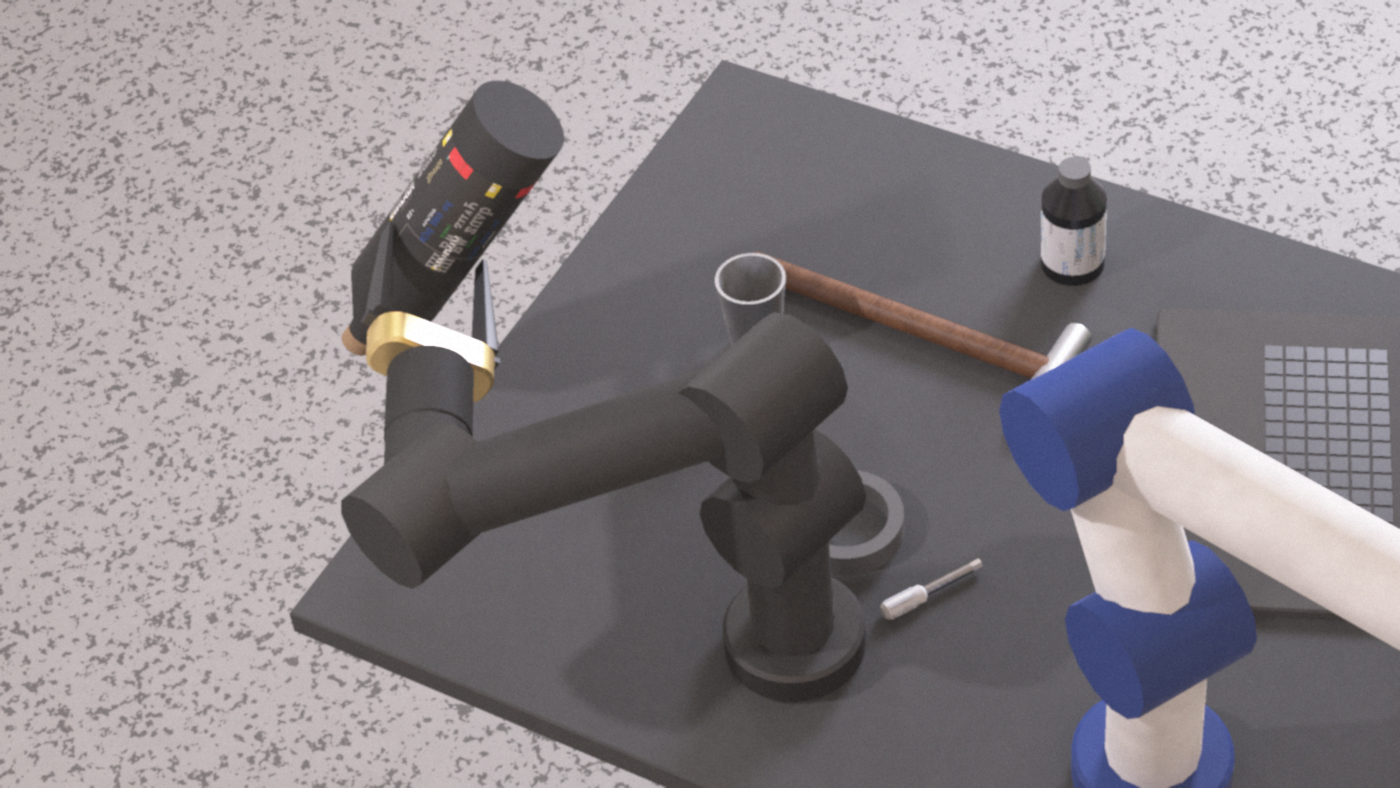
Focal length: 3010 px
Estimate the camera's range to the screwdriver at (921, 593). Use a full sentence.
The screwdriver at (921, 593) has a depth from the camera of 8.7 ft.
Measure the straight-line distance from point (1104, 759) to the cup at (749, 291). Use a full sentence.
The distance of point (1104, 759) from the cup at (749, 291) is about 2.0 ft.
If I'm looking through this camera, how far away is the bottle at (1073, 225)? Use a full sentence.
From the lens, the bottle at (1073, 225) is about 9.3 ft away.
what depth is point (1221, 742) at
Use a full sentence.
From where the picture was taken, point (1221, 742) is about 8.2 ft away.
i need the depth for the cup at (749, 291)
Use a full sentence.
In camera coordinates, the cup at (749, 291) has a depth of 9.3 ft.
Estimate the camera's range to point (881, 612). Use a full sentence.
Point (881, 612) lies at roughly 8.7 ft from the camera.
